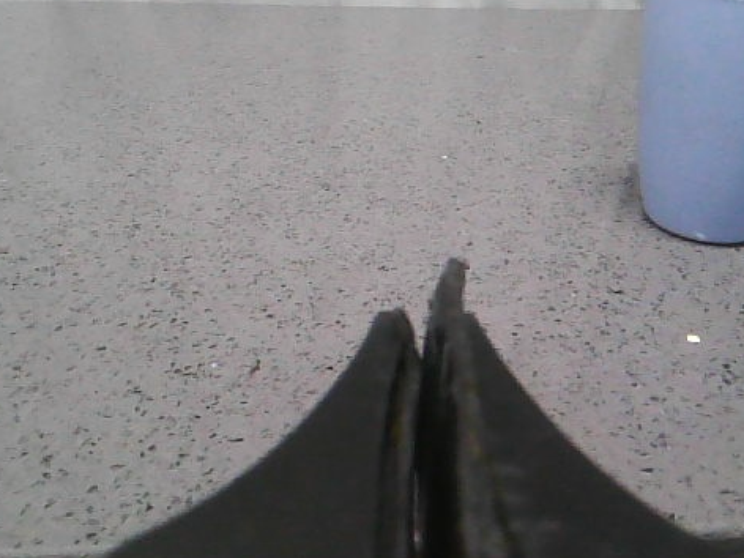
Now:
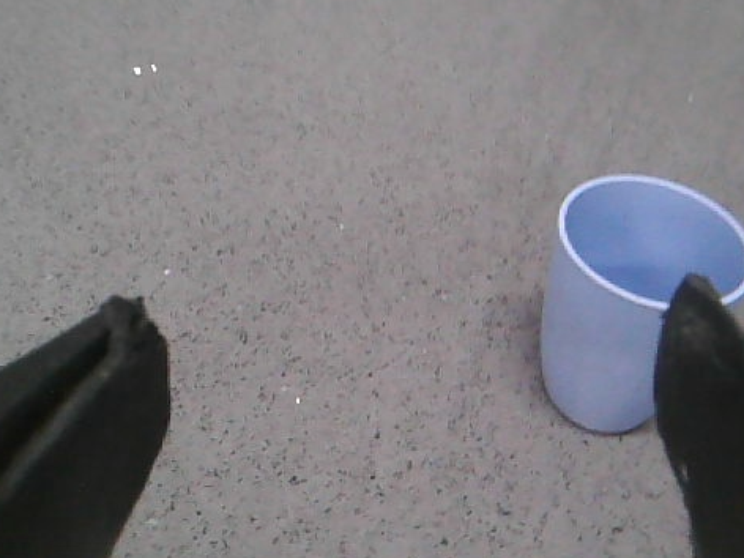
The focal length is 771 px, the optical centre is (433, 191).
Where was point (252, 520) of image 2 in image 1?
[342, 296]
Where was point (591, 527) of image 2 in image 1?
[718, 303]
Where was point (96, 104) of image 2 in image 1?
[182, 68]
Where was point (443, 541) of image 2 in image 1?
[551, 310]
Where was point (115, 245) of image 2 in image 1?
[199, 137]
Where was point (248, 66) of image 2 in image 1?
[322, 49]
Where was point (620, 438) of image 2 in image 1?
[737, 248]
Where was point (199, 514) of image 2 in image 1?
[285, 290]
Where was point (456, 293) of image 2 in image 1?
[541, 164]
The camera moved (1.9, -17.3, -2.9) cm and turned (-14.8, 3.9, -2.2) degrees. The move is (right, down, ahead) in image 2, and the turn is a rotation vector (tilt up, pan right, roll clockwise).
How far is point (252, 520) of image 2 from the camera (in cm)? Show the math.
Same point in image 1: (342, 296)
Lens distortion: small
Without the rotation = (342, 296) rotated by (14.8, -3.9, 2.2) degrees = (288, 91)
Parallax in y = 91 − 520 = -429 px
Pixels from centre = 91 − 191 = -100 px
Depth = (focal length × move down − pixels from centre × move ahead) / parallax = (771 × (-17.3) − (-100) × (-2.9)) / (-429) = (-13338.3 − 290) / (-429) = -13628.3 / (-429) = 31.8 cm
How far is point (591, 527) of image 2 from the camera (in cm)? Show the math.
Same point in image 1: (718, 303)
Lens distortion: small
Without the rotation = (718, 303) rotated by (14.8, -3.9, 2.2) degrees = (658, 112)
Parallax in y = 112 − 527 = -415 px
Pixels from centre = 112 − 191 = -79 px
Depth = (focal length × move down − pixels from centre × move ahead) / parallax = (771 × (-17.3) − (-79) × (-2.9)) / (-415) = (-13338.3 − 229.1) / (-415) = -13567.4 / (-415) = 32.7 cm
